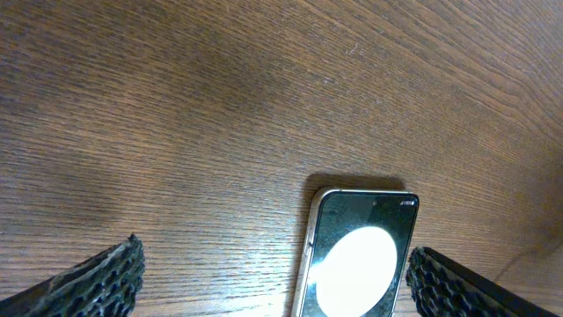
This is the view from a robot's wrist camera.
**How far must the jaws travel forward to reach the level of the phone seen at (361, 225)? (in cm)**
Approx. 5 centimetres.

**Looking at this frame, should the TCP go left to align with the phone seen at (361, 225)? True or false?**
False

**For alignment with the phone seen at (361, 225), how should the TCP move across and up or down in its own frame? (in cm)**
Right: 4 centimetres, then down: 3 centimetres.

